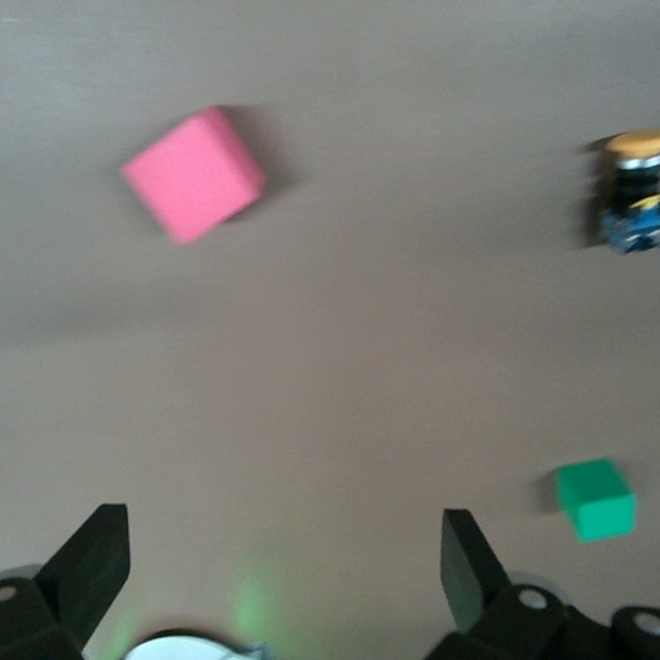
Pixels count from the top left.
Measured from the fingertips, the green cube at pixel (597,501) is 41.4 centimeters away.
Straight-line range from the fingertips to the pink cube at pixel (197,178): 23.8 centimeters.
